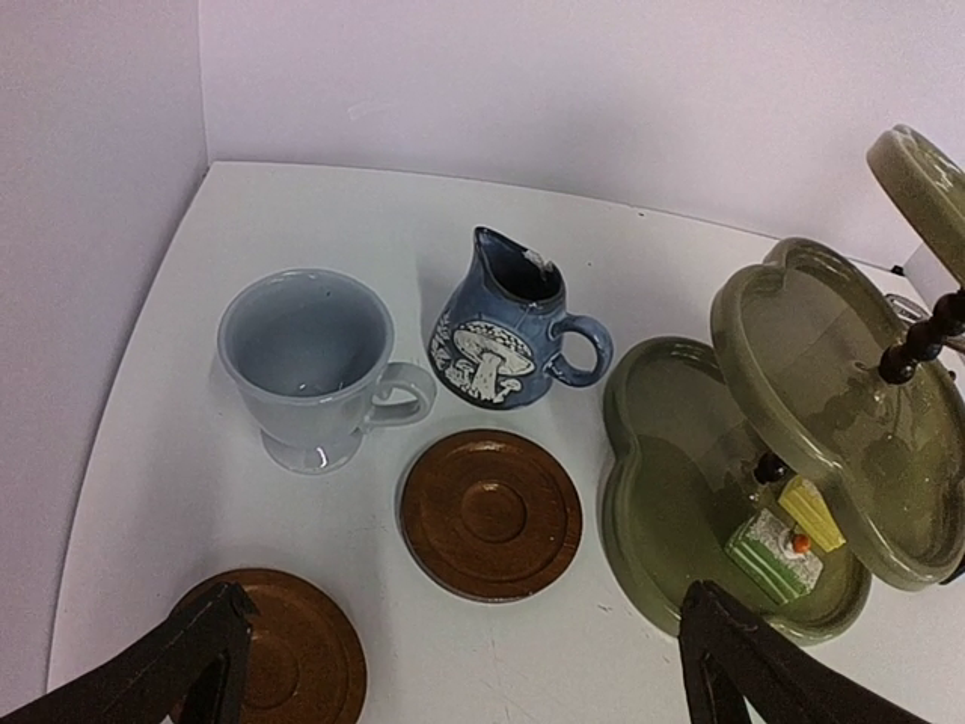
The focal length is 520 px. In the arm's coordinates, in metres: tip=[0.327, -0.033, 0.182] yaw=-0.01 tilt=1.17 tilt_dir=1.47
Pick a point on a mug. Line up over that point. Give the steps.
Mug: pixel (311, 362)
Going straight down, the gripper lands at: (391, 682)
Offset right in the picture ≈ -0.064 m
Offset up in the picture ≈ 0.168 m
Picture right, in the arm's axes = (cos(yaw), sin(yaw)) = (cos(-0.01), sin(-0.01)) = (1.000, -0.010)
Picture up, in the arm's axes = (-sin(yaw), cos(yaw)) = (0.010, 1.000)
Move = offset right × picture right + offset up × picture up = -0.064 × (1.000, -0.010) + 0.168 × (0.010, 1.000) = (-0.062, 0.169) m
Target = tip + move = (0.327, -0.033) + (-0.062, 0.169) = (0.265, 0.136) m
Distance to move = √((-0.062)² + 0.169²) = 0.180 m
Lined up already (within 0.02 m)? 0.180 ≥ 0.02, so no
